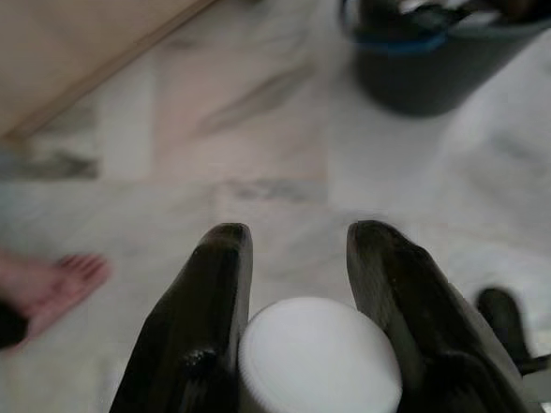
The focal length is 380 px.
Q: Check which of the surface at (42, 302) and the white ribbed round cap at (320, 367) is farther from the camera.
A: The surface at (42, 302)
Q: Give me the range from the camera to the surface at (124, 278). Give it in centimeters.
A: Approx. 70.7 cm
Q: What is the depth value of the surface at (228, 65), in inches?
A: Approx. 31.4 in
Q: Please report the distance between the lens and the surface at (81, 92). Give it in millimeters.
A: Approx. 766 mm
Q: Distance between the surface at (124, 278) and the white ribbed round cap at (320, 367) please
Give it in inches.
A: Approx. 28.2 in
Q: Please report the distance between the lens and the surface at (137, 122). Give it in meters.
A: Approx. 0.785 m
